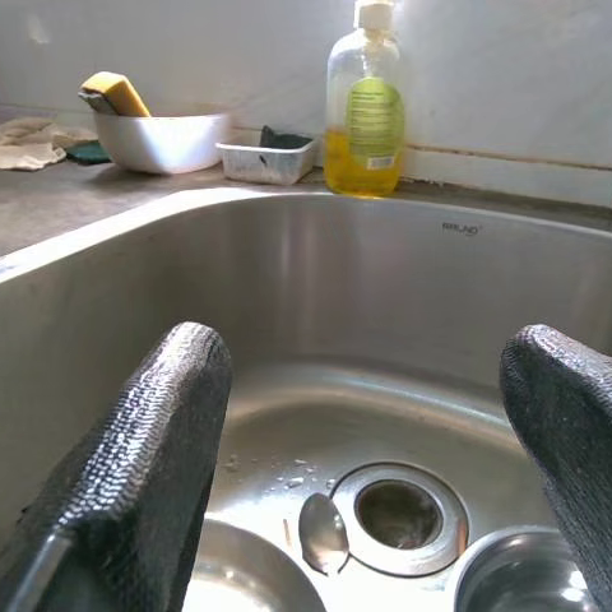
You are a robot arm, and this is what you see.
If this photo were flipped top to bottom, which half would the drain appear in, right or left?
Right.
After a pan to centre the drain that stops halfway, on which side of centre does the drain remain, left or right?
Right.
